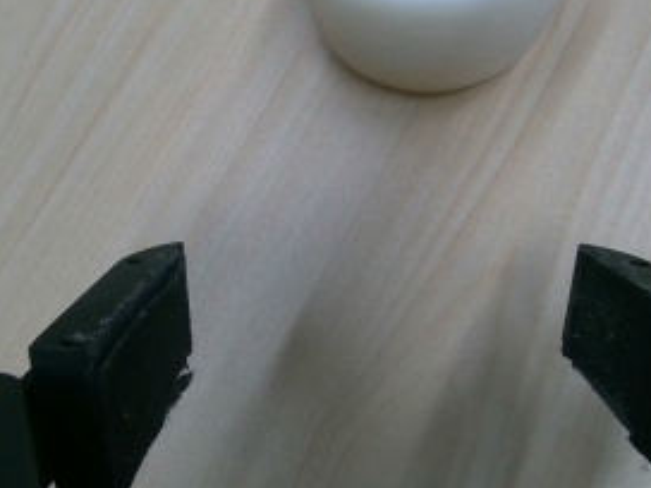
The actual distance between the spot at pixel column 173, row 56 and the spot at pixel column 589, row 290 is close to one hundred thirty-two millimetres.
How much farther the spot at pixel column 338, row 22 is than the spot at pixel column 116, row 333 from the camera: fifty millimetres.
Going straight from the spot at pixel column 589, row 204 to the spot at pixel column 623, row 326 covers fifty-three millimetres.
